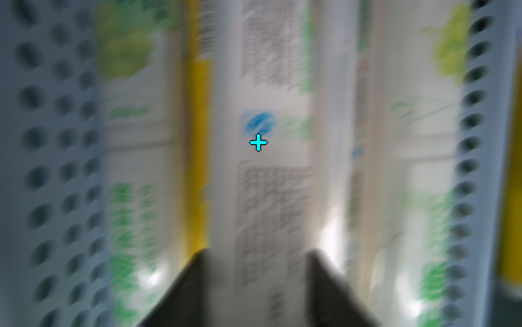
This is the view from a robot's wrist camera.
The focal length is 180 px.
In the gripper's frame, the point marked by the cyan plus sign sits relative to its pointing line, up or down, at 6.2 centimeters up.
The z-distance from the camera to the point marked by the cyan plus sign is 6.8 centimeters.
